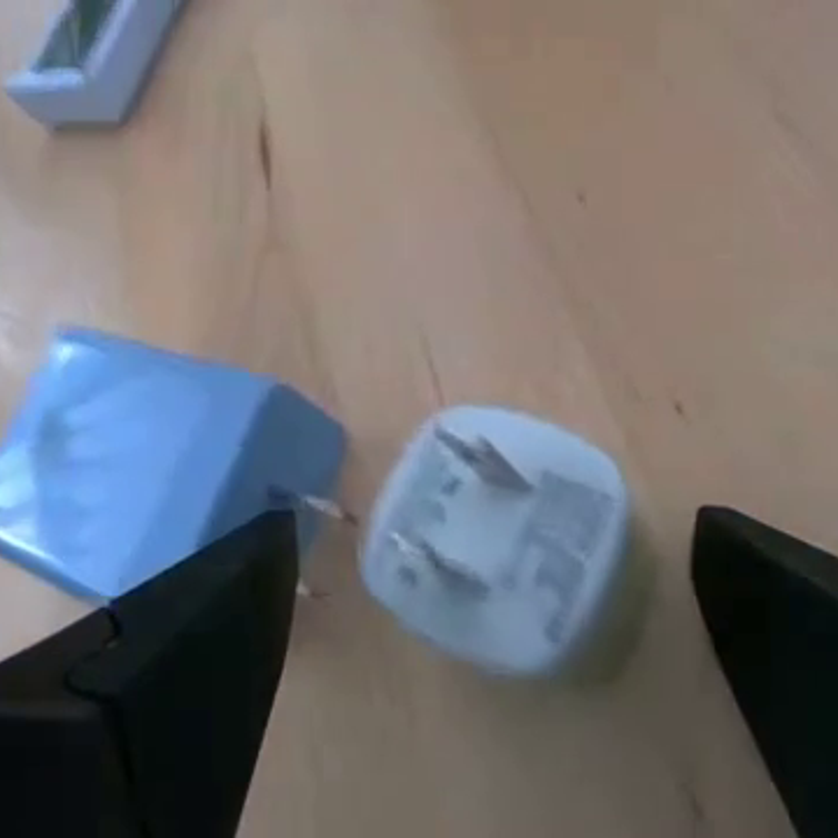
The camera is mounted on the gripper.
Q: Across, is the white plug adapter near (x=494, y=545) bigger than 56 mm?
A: no
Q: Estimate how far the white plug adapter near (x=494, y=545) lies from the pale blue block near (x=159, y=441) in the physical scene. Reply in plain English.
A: A string stretched from the pale blue block near (x=159, y=441) to the white plug adapter near (x=494, y=545) would measure 2.5 in.
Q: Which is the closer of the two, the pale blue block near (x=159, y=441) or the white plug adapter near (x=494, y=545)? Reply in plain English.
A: The nearer to the camera, of the pale blue block near (x=159, y=441) and the white plug adapter near (x=494, y=545), is the white plug adapter.
